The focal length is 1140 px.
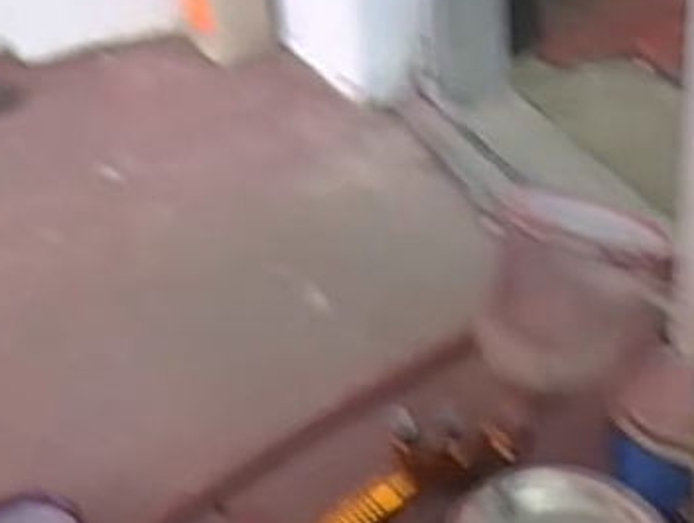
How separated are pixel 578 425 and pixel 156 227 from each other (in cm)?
73.1

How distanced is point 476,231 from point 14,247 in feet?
1.72

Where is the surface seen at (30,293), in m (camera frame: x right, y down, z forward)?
(-0.351, 0.035, 1.242)

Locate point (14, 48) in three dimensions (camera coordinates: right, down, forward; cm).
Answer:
(-56.3, -36.2, 190.7)

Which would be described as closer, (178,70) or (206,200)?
(206,200)

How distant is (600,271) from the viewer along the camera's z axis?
65.3 centimetres

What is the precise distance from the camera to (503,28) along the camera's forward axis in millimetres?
1739

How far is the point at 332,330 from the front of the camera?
3.671ft

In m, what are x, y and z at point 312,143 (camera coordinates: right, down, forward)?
(-0.043, -0.147, 1.421)

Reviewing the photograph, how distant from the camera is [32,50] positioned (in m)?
1.91

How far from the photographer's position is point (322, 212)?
1.25 metres

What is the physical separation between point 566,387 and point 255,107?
0.95m

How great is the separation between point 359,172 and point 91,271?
32.0 centimetres

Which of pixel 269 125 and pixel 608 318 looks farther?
pixel 269 125

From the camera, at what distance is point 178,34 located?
1773 millimetres

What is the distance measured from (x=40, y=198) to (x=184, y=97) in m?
0.32

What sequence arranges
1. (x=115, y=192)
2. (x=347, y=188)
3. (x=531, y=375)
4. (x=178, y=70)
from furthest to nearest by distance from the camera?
(x=178, y=70), (x=115, y=192), (x=347, y=188), (x=531, y=375)

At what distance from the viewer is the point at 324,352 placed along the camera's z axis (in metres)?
1.11

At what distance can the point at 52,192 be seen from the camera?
1.41m

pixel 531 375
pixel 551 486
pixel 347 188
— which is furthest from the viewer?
pixel 347 188

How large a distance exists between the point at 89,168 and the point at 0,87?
1.188ft

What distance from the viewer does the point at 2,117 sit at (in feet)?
5.23
